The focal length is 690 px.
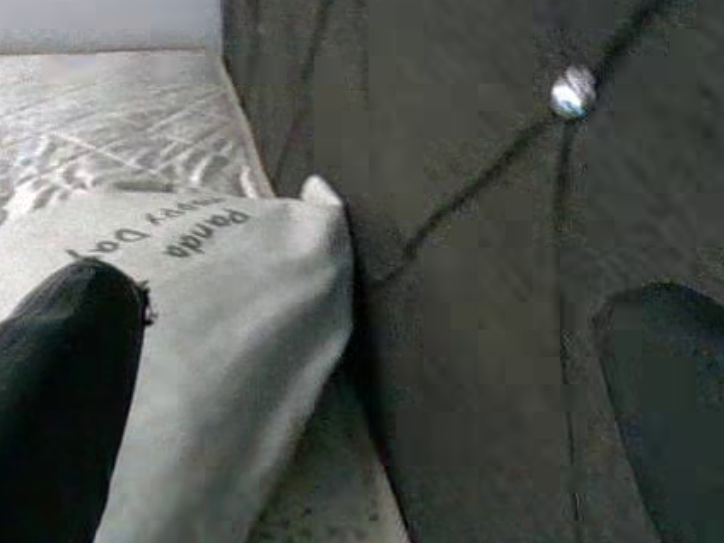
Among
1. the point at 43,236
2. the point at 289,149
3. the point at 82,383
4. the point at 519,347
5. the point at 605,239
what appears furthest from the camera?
the point at 289,149

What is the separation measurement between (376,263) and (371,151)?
80 mm

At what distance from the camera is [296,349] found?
1.454 feet

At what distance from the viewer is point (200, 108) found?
3.357 ft

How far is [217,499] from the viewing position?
347 millimetres

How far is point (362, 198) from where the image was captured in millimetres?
516

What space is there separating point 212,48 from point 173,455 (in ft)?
3.416

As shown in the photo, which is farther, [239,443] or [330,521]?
[330,521]

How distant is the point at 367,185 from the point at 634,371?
0.418 meters

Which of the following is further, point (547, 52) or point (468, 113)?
point (468, 113)

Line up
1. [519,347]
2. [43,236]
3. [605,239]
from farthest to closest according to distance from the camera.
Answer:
[43,236], [519,347], [605,239]

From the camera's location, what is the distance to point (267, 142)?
862 millimetres

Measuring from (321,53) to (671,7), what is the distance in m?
0.415

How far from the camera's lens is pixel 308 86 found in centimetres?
64.5

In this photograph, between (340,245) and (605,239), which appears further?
(340,245)

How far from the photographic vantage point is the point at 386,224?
1.546 ft

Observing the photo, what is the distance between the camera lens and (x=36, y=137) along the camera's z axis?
913mm

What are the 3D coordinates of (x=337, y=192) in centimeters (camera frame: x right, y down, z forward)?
(-2.2, -6.7, 57.9)

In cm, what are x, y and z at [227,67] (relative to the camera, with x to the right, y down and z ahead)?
(-22.7, -34.5, 115.4)

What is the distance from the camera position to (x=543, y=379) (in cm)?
29.6

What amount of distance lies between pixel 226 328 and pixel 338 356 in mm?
99

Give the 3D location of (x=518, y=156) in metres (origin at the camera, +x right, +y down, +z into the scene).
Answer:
(0.066, -0.050, 0.302)

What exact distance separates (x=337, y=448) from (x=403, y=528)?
79 mm
